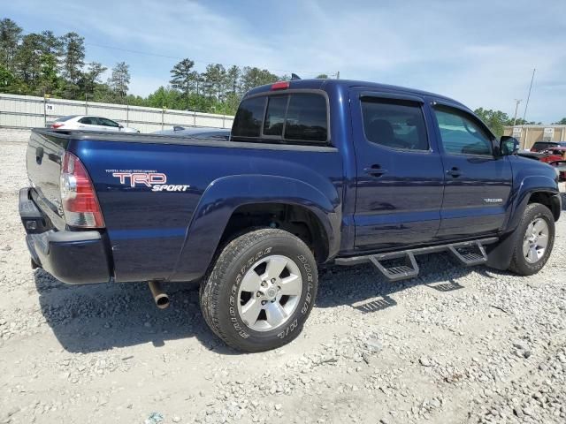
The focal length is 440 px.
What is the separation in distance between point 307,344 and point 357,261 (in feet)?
2.62

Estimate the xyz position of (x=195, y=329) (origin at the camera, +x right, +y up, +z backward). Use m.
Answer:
(-0.69, -0.93, -3.44)

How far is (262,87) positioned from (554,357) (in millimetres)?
3476

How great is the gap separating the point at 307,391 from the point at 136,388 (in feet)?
3.47

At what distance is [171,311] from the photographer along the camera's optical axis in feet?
12.1

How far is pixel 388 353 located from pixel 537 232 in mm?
3093

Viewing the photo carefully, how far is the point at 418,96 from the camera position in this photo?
408cm

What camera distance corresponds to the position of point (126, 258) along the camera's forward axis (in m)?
2.60

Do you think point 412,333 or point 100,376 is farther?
point 412,333

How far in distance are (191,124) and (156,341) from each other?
32774 millimetres

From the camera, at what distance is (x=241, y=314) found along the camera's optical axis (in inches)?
117

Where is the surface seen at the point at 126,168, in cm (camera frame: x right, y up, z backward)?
(-89, 25, -247)

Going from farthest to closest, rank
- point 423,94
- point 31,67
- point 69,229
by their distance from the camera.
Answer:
point 31,67 > point 423,94 > point 69,229

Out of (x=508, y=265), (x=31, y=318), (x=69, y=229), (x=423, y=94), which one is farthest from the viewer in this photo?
(x=508, y=265)

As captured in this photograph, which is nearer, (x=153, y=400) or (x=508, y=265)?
(x=153, y=400)

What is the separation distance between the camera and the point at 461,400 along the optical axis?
2727 mm

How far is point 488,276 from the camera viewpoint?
204 inches

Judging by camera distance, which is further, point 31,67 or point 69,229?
point 31,67

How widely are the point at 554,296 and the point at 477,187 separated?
143 centimetres

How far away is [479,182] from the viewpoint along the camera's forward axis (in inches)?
173

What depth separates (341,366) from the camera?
3059mm

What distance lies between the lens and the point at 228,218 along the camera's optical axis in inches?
112

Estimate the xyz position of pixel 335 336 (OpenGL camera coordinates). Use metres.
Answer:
(0.42, -0.99, -3.46)
